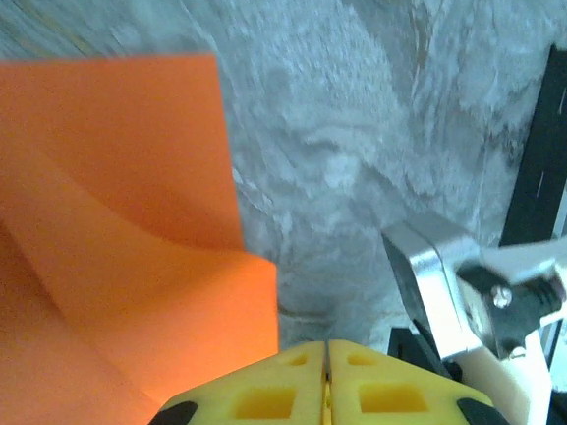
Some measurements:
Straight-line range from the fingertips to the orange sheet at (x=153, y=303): 5.6 cm.
